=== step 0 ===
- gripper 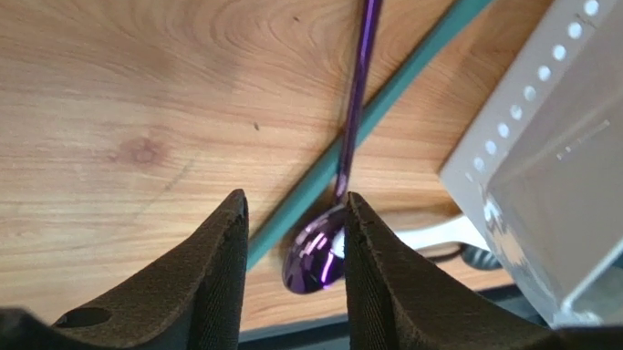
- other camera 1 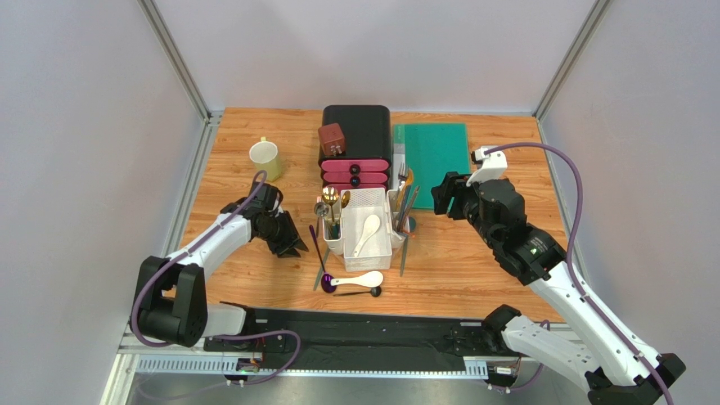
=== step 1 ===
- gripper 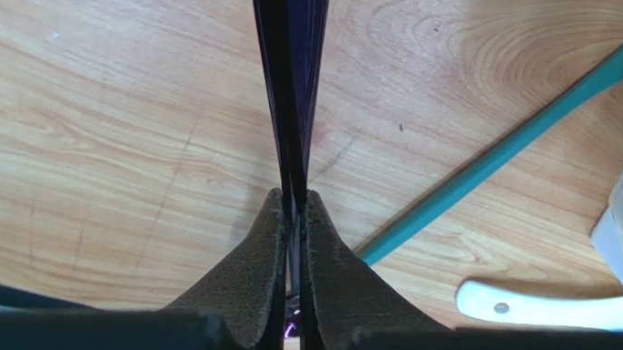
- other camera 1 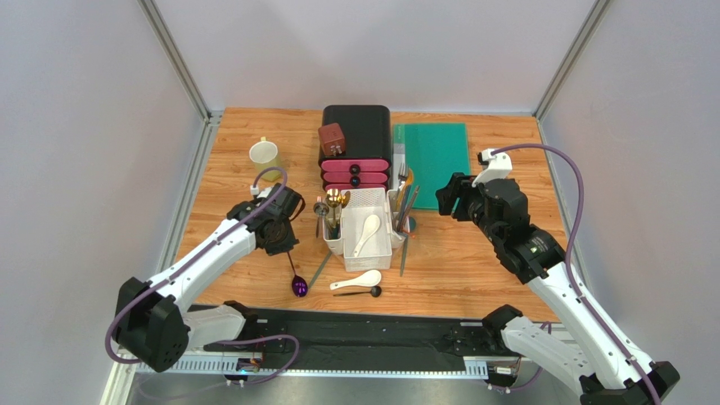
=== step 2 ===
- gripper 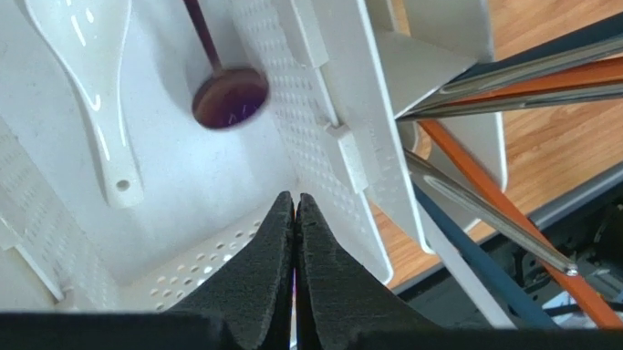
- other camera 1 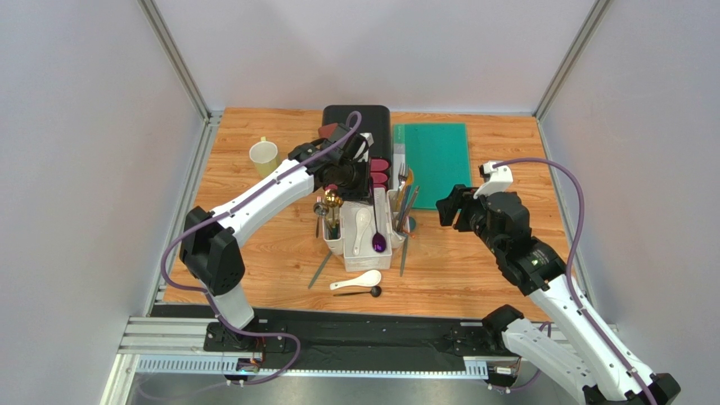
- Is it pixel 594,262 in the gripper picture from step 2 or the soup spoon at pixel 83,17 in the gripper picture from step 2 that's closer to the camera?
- The soup spoon at pixel 83,17 in the gripper picture from step 2
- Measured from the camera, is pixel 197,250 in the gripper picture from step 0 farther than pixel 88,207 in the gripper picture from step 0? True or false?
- False
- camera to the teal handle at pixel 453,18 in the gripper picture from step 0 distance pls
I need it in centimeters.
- 18.8 cm
